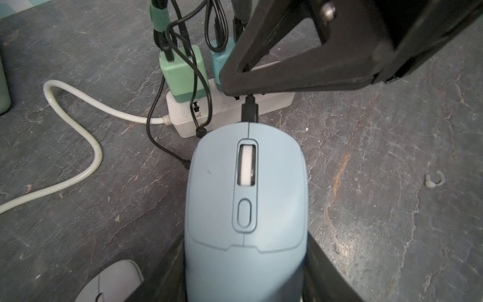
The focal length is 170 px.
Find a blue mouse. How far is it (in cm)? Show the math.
Pixel: (246, 209)
Opposite edges: (185, 212), (307, 212)
Size in pixels = 307 − 185 = 122 px
True size ≈ 5.6 cm
Depth = focal length × true size / size in pixels = 170 × 5.6 / 122 = 7.8 cm
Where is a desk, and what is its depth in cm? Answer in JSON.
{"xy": [379, 183], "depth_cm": 19.3}
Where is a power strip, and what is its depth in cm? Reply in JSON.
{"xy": [230, 111], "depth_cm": 19.7}
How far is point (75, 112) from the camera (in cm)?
22.3
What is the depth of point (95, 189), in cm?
18.7
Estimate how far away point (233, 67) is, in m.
0.096
